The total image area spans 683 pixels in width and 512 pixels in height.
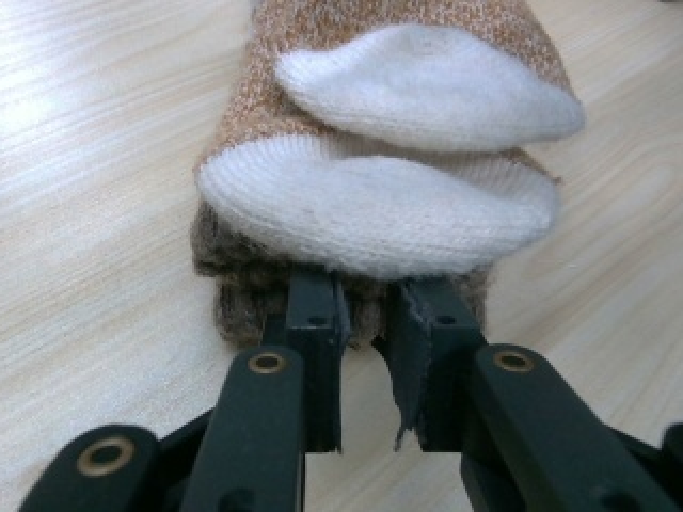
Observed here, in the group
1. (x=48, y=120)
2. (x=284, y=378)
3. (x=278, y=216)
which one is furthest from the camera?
(x=48, y=120)

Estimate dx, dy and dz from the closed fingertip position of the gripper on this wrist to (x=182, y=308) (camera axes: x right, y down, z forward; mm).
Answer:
(-57, 9, 34)

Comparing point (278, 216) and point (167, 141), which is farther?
point (167, 141)

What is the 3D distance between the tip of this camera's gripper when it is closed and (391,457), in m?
0.055

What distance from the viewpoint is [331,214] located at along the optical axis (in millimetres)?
87

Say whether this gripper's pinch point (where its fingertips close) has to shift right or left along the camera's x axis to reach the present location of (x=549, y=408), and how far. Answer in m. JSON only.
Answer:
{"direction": "right", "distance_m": 0.021}

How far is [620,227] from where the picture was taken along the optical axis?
19.4 centimetres

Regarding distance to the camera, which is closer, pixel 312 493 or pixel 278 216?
pixel 278 216

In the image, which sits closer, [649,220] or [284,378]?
[284,378]

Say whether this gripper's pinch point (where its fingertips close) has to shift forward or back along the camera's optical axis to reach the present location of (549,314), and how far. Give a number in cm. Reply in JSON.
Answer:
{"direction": "forward", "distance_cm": 5.2}

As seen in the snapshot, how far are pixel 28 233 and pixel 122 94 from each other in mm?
76

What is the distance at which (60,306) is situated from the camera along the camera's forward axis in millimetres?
142

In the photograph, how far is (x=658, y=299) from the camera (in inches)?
6.96

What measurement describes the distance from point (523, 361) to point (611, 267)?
0.451 ft

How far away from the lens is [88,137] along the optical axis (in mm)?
180

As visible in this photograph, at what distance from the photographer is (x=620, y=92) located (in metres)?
0.244

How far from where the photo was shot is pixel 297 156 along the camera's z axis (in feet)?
0.315

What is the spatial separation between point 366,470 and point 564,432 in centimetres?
8.7

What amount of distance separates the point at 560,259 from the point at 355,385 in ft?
0.316

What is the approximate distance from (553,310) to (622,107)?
5.30 inches

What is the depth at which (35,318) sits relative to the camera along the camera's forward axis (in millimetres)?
139

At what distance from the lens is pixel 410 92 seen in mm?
98

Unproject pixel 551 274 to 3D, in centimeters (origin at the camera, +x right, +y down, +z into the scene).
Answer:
(7.9, 0.7, 17.6)

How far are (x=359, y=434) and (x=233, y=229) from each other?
0.076m

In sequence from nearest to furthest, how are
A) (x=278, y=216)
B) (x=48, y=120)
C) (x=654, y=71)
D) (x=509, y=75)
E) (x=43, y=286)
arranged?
(x=278, y=216)
(x=509, y=75)
(x=43, y=286)
(x=48, y=120)
(x=654, y=71)

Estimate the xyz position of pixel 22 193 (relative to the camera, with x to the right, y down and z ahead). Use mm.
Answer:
(-115, -23, 162)

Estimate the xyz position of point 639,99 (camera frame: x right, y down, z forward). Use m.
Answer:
(0.153, -0.081, 0.243)
